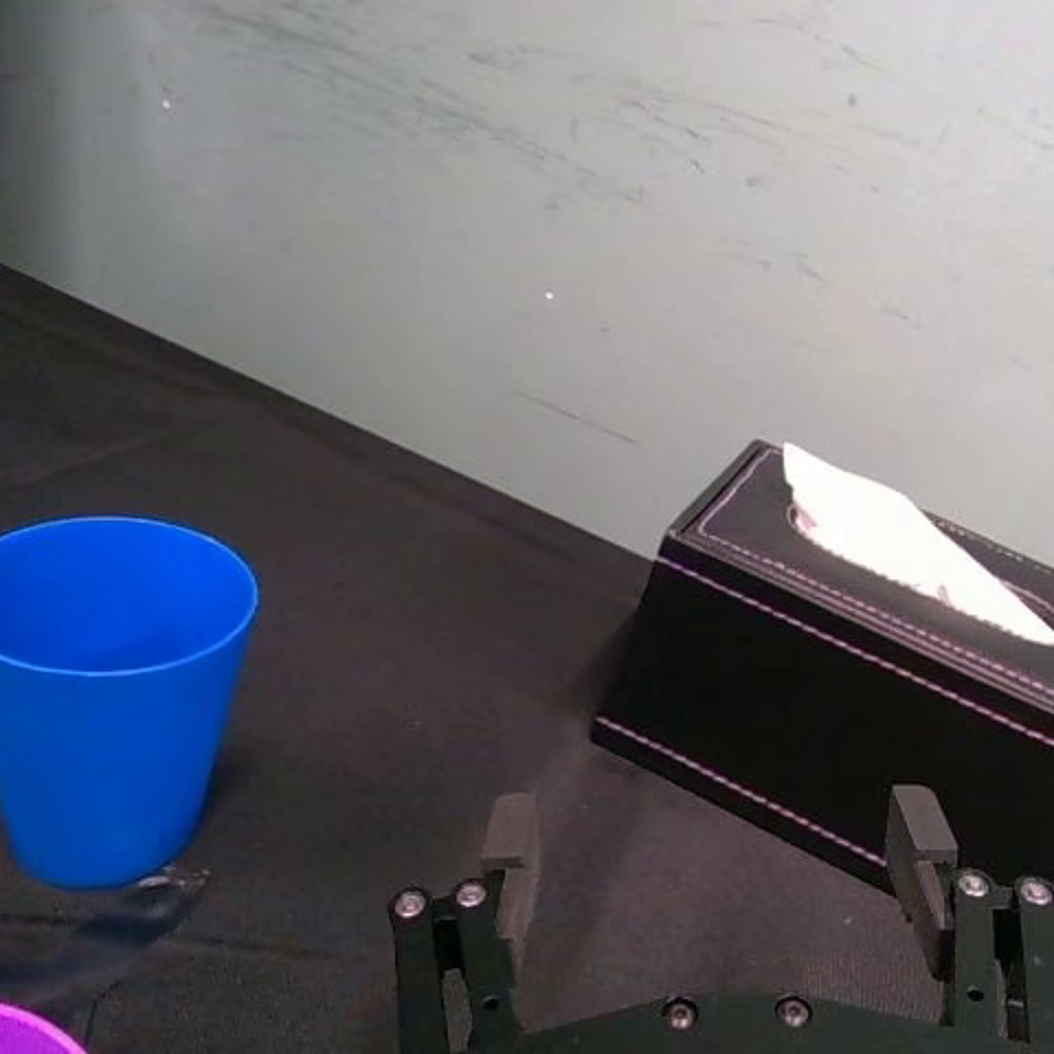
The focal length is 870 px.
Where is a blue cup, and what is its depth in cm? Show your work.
Position in the image: (102, 626)
Edges: (77, 518), (174, 855)
Size in the image = √((174 - 77)² + (855 - 518)²) = 351 px
True size ≈ 9.4 cm
Depth = focal length · true size / size in the image = 870 · 9.4 / 351 = 23.3 cm
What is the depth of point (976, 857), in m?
0.29
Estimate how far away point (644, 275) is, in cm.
66.9
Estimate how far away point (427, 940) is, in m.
0.14
